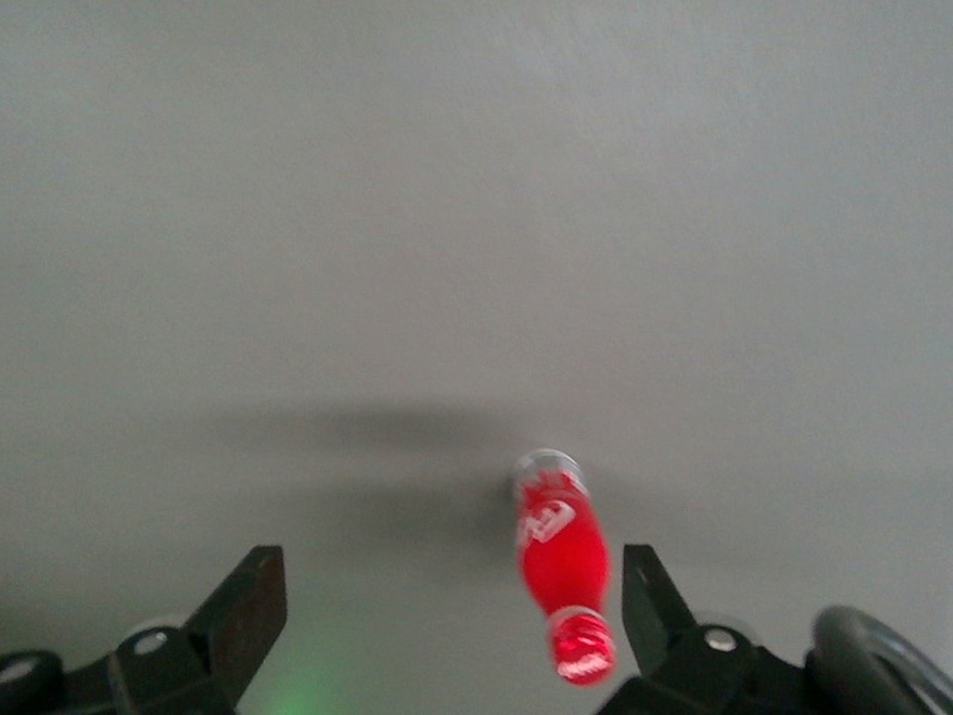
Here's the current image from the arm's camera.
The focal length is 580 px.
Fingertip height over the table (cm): 25.8
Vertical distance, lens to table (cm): 39.7
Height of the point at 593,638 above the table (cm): 18.3
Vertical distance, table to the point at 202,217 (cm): 0.0
